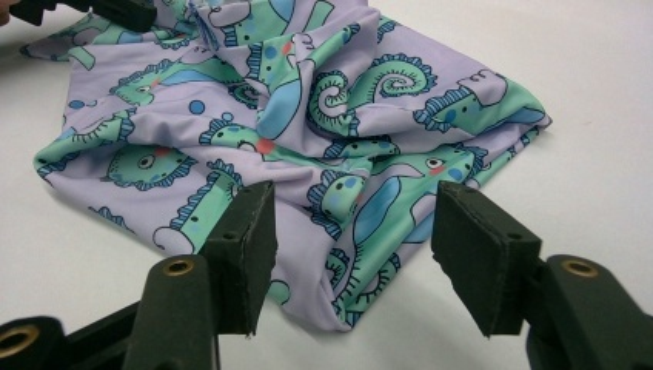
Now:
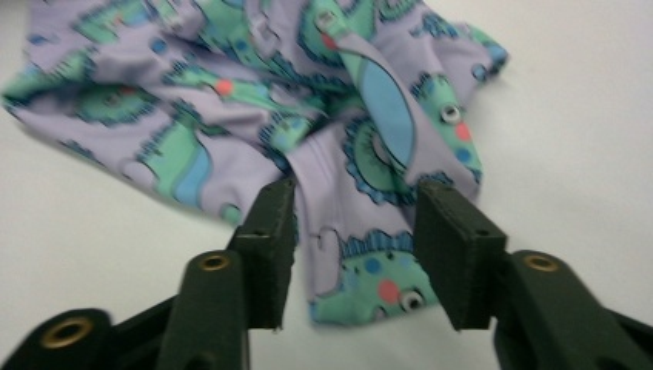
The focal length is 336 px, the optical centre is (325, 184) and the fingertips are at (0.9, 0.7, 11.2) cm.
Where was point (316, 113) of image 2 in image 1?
[364, 170]
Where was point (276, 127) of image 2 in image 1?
[328, 186]
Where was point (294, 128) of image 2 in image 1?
[348, 187]
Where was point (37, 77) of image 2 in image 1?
[71, 138]
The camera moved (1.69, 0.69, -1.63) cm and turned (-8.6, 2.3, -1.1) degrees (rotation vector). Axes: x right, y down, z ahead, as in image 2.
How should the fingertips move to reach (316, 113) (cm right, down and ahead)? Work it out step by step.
Match in image 1: (364, 170)
Lens distortion: small
With the camera's turn undone = (364, 170) rotated by (8.6, -2.3, 1.1) degrees = (352, 120)
Shift in x = 352 − 316 = 36 px
Pixels from centre = 352 − 325 = 27 px
Depth = (focal length × move right − pixels from centre × move ahead) / shift = (336 × 1.69 − 27 × (-1.63)) / 36 = (567.84 − (-44.01)) / 36 = 611.85 / 36 = 17.0 cm
Right of the camera = (x − centre x) × depth / focal length = (316 − 325) × 17.0 / 336 = -0.5 cm
Down from the camera = (y − centre y) × depth / focal length = (113 − 184) × 17.0 / 336 = -3.6 cm
From the fingertips = (right, down, depth) − fingertips = (-0.5, -3.6, 17.0) − (0.9, 0.7, 11.2) = (-1.4, -4.3, 5.8) cm
Is that point where the fingertips would close? no
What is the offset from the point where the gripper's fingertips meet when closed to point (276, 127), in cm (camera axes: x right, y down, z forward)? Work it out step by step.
Match in image 1: (328, 186)
Lens distortion: small
With the camera's turn undone = (328, 186) rotated by (8.6, -2.3, 1.1) degrees = (315, 135)
Shift in x = 315 − 276 = 39 px
Pixels from centre = 315 − 325 = -10 px
Depth = (focal length × move right − pixels from centre × move ahead) / shift = (336 × 1.69 − (-10) × (-1.63)) / 39 = (567.84 − 16.3) / 39 = 551.54 / 39 = 14.1 cm
Right of the camera = (x − centre x) × depth / focal length = (276 − 325) × 14.1 / 336 = -2.1 cm
Down from the camera = (y − centre y) × depth / focal length = (127 − 184) × 14.1 / 336 = -2.4 cm
From the fingertips = (right, down, depth) − fingertips = (-2.1, -2.4, 14.1) − (0.9, 0.7, 11.2) = (-3.0, -3.1, 2.9) cm
Is that point where the fingertips would close? no
